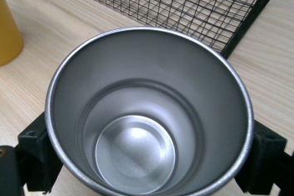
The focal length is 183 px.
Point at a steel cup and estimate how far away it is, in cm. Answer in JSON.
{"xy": [135, 151], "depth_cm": 11.8}
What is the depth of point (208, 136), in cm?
8.7
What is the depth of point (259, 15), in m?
0.238
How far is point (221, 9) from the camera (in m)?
0.243
